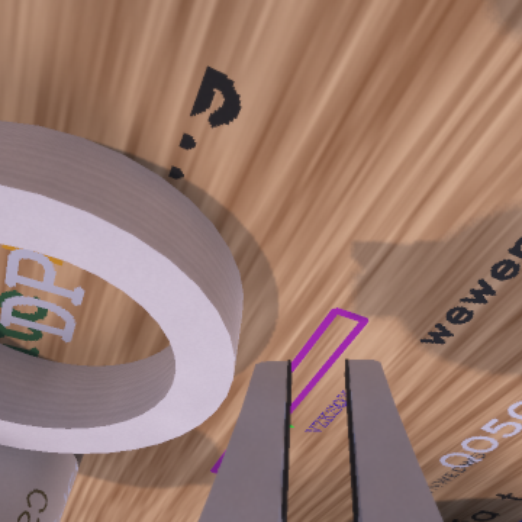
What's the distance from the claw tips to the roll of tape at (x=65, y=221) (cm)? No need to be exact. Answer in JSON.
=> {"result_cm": 6}
